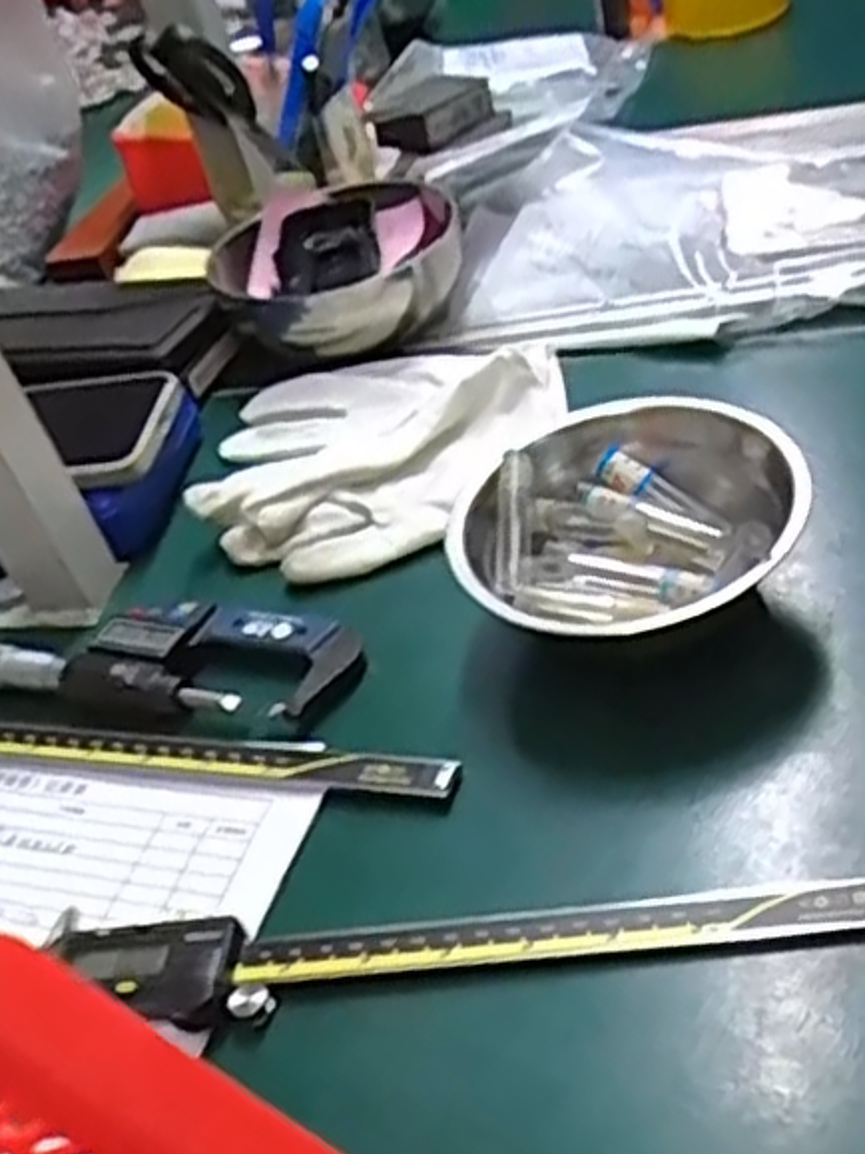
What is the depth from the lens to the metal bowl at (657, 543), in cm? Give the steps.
Edges: (448, 562), (810, 472)
Physical size across the view: about 14.0 cm
Apparent size = sqrt((810 - 448)^2 + (562 - 472)^2) = 373 px
Focal length: about 1240 px
Distance from the camera = focal length * physical size / apparent size = 1240 * 14.0 / 373 = 46.5 cm
